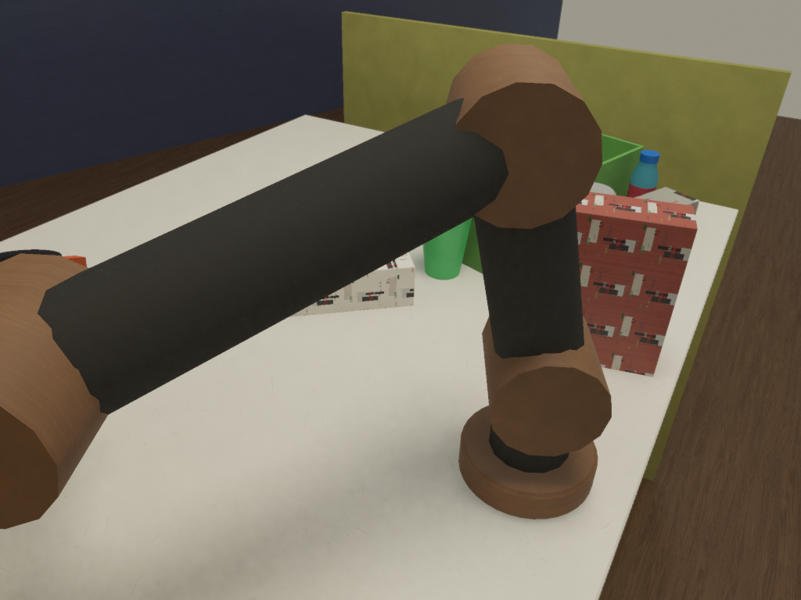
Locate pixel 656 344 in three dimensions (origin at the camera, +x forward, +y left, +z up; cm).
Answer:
(77.4, -30.1, -5.3)

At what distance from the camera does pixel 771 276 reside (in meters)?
2.799

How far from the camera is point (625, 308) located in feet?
2.497

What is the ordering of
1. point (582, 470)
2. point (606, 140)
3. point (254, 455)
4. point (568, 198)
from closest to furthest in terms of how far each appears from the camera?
point (568, 198) < point (582, 470) < point (254, 455) < point (606, 140)

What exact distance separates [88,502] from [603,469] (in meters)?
0.505

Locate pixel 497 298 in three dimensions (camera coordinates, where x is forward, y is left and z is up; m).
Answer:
(0.533, -0.079, 0.002)

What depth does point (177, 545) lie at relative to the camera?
1.920ft

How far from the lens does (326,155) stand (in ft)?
4.587

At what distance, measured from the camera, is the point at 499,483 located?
60.9 centimetres

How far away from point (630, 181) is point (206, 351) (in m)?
0.909

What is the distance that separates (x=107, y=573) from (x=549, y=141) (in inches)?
19.72

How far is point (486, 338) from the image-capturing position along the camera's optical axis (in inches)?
24.78

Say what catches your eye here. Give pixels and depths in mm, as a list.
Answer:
- box (631, 274): 737 mm

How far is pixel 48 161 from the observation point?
137.10 inches

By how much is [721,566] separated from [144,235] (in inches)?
59.82

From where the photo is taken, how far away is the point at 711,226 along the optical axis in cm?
115.4

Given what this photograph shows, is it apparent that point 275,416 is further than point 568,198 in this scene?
Yes

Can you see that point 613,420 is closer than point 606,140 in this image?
Yes
